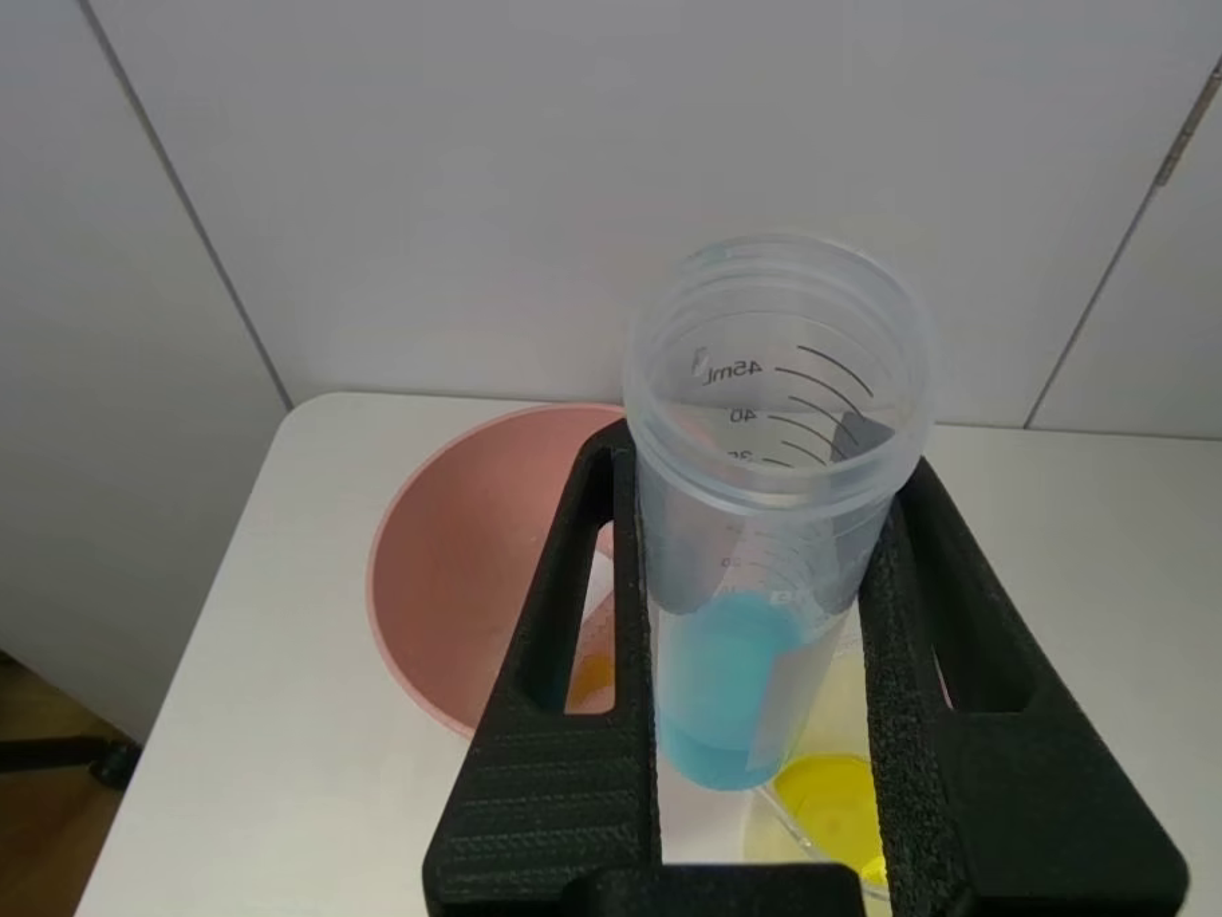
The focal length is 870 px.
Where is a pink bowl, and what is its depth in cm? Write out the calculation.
Position in the image: (462, 531)
Opposite edges: (401, 683), (529, 409)
Size in the image = √((529 − 401)² + (683 − 409)²) = 302 px
Real size ≈ 12.2 cm
Distance = focal length × real size ÷ size in the image = 870 × 12.2 ÷ 302 = 35.1 cm
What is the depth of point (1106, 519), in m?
0.436
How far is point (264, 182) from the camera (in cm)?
36.2
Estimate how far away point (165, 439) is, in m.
0.516
